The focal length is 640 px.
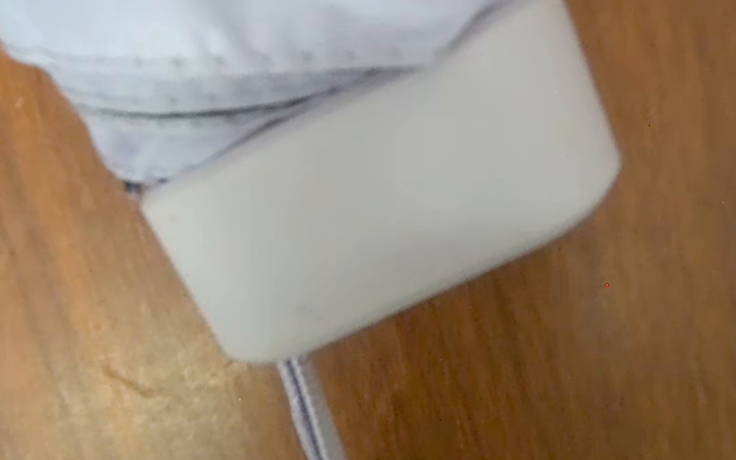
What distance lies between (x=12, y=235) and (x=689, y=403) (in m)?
0.11

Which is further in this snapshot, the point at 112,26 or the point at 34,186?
the point at 34,186

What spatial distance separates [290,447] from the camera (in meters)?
0.11

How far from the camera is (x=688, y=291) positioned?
0.10m

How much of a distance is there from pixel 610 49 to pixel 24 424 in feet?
0.35

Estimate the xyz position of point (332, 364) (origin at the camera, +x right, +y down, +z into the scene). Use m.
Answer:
(-0.006, 0.019, 0.101)

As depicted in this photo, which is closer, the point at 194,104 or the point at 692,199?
the point at 194,104

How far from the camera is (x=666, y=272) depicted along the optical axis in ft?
0.31

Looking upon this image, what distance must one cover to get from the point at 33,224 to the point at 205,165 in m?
0.05

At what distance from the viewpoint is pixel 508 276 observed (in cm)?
9.6

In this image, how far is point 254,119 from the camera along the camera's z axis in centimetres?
6.4

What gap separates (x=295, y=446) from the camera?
106 mm

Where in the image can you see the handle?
(382,183)

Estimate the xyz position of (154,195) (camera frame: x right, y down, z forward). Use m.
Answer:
(-0.023, -0.004, 0.068)

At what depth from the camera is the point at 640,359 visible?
0.10 m

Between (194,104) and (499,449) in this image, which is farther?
(499,449)

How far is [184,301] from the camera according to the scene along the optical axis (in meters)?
0.10

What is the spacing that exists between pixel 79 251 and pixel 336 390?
0.04m
